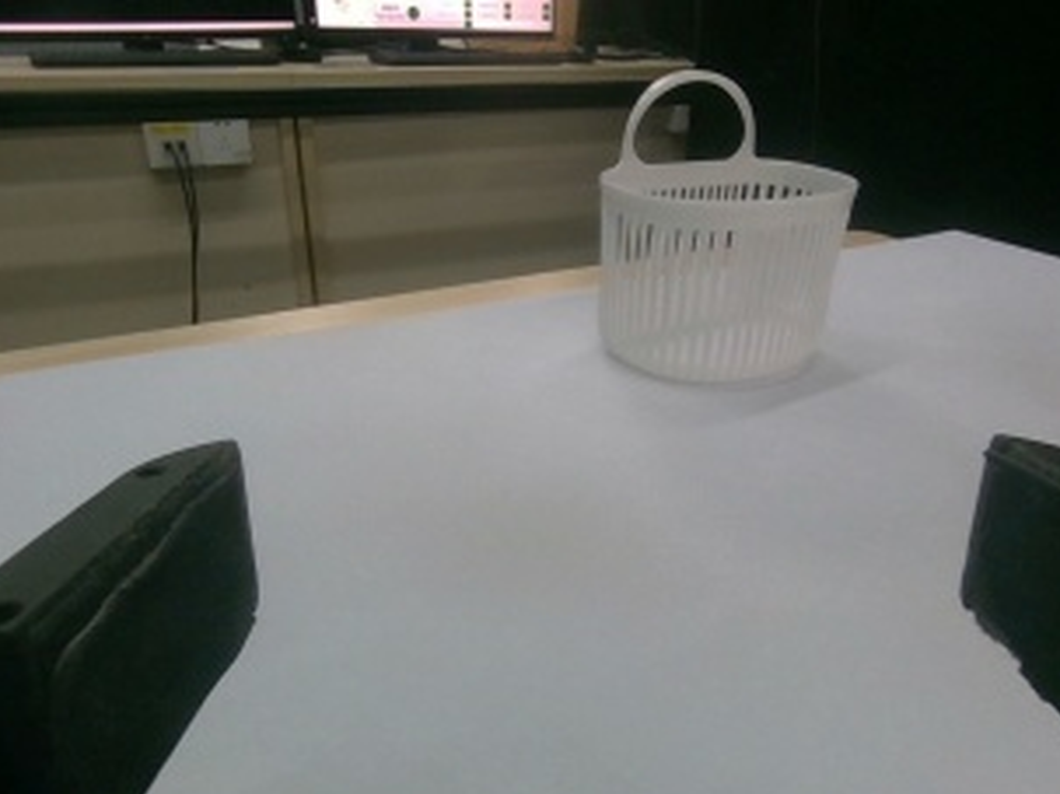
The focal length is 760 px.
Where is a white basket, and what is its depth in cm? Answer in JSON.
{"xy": [725, 229], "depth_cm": 34.2}
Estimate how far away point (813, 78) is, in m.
1.400
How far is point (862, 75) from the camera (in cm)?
129.0
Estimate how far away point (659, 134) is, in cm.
172.8
